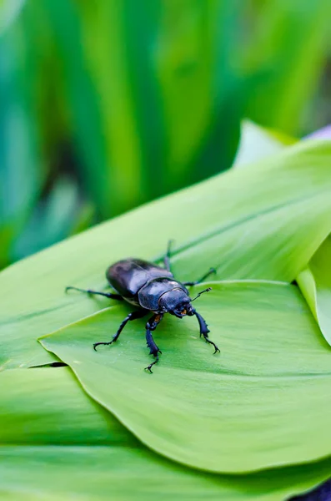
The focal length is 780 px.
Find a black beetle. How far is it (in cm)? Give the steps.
Location: (151, 296)
Edge pixels: (67, 287), (218, 349)
Size in pixels = √((218 − 67)² + (349 − 287)²) = 163 px
Physical size ≈ 4.5 cm
Distance = focal length × physical size ÷ size in pixels = 780 × 4.5 ÷ 163 = 21.5 cm
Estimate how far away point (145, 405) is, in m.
0.179
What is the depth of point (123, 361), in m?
0.193
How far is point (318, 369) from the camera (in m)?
0.191
